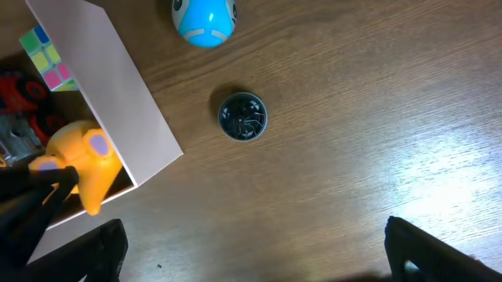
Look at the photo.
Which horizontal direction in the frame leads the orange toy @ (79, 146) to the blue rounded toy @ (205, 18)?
right

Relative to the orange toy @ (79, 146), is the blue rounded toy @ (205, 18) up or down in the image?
up

